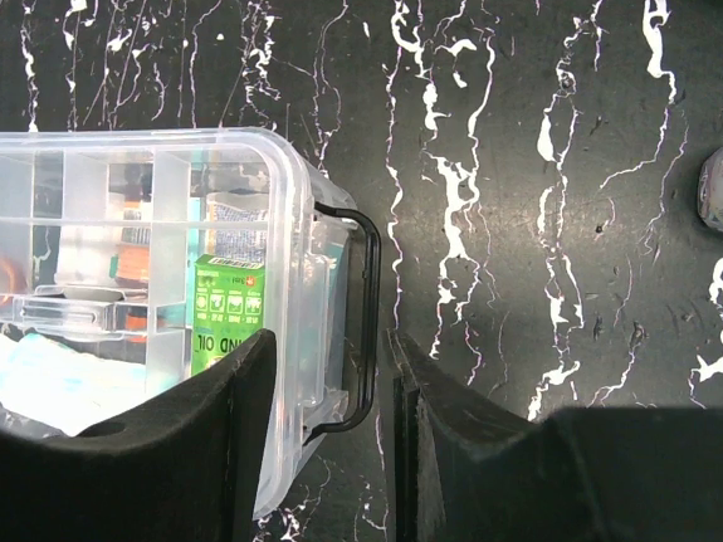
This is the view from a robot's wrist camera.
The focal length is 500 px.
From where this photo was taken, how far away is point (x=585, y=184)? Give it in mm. 290 millimeters, roughly.
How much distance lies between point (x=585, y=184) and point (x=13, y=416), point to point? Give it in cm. Roughly 33 centimeters in a straight line.
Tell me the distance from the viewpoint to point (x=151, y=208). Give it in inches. Estimated at 8 inches.
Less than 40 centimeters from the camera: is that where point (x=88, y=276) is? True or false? true
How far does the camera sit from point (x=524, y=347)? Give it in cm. Point (x=524, y=347) sits about 30 centimeters away.
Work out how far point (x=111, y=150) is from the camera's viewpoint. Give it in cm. Looks like 21 centimeters.
